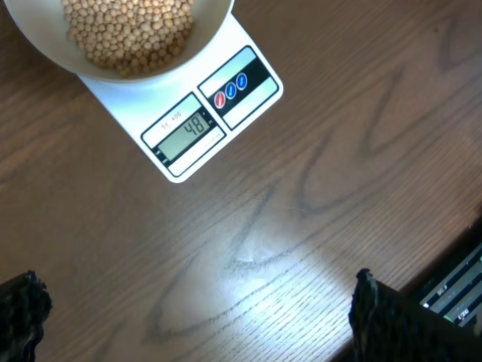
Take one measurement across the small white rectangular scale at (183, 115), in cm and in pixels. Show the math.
Actual size ≈ 15.0 cm
Edges: (129, 132), (245, 31)
Apparent size = √((245 − 129)² + (132 − 31)²) = 154 px
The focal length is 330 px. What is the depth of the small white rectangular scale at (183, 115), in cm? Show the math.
Depth = focal length × actual size ÷ apparent size = 330 × 15.0 ÷ 154 = 32.1 cm
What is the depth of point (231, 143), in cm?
34.3
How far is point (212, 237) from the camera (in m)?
0.344
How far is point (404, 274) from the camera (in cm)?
37.0
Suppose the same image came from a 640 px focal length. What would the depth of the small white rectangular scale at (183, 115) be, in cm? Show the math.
Depth = focal length × actual size ÷ apparent size = 640 × 15.0 ÷ 154 = 62.3 cm
